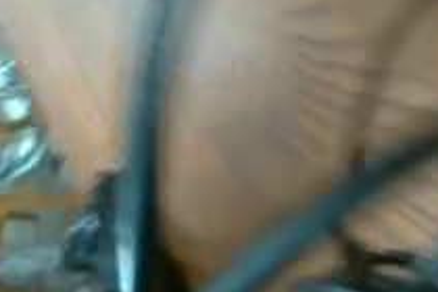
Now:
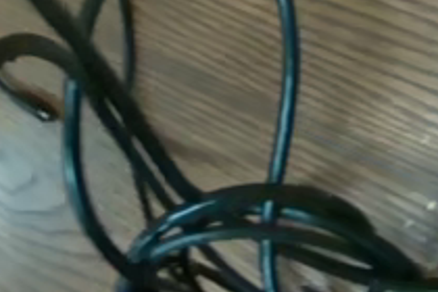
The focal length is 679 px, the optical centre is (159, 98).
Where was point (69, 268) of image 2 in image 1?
[338, 104]
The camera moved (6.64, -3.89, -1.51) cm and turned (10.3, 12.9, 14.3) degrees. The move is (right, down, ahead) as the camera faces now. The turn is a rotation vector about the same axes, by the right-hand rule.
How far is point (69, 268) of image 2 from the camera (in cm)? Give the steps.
Match in image 1: (338, 104)
Lens distortion: small
Without the rotation = (338, 104) rotated by (-10.3, -12.9, -14.3) degrees = (195, 199)
Disparity in x = 195 - 69 = 126 px
Pixels from centre = 195 - 159 = 36 px
Depth = (focal length × move right - pixels from centre × move ahead) / disparity = (679 × 6.64 - 36 × (-1.51)) / 126 = (4508.56 - (-54.36)) / 126 = 4562.92 / 126 = 36.2 cm
